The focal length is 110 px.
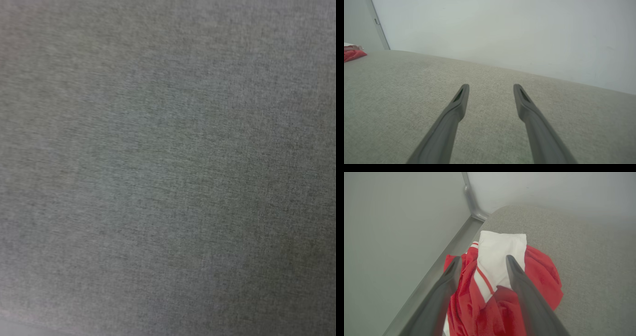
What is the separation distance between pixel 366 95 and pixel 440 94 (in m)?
0.131

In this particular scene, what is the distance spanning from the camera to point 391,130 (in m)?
0.131

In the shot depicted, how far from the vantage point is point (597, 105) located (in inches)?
7.47

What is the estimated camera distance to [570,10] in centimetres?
34.0

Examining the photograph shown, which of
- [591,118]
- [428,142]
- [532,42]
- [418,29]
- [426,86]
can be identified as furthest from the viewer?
[418,29]

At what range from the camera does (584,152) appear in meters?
0.117

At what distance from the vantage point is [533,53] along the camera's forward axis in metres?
0.436

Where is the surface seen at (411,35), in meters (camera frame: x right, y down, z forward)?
(-0.444, -0.261, 0.618)

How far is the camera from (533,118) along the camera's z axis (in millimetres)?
72

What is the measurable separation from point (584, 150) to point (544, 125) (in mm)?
105

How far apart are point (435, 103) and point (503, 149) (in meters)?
0.120

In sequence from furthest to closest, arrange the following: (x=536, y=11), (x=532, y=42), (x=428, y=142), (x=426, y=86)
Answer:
(x=532, y=42) → (x=536, y=11) → (x=426, y=86) → (x=428, y=142)

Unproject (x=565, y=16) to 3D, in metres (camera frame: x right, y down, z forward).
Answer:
(0.247, -0.209, 0.351)

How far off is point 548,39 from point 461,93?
1.365 ft

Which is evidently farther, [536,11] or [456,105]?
[536,11]

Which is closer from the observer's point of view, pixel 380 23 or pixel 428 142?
pixel 428 142

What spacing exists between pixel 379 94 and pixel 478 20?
408 millimetres

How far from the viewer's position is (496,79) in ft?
0.824

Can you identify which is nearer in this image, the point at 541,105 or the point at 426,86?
the point at 541,105

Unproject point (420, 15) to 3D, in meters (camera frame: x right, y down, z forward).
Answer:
(-0.344, -0.325, 0.537)

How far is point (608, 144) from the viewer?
0.411ft

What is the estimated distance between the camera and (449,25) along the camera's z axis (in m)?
0.508

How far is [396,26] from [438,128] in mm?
848
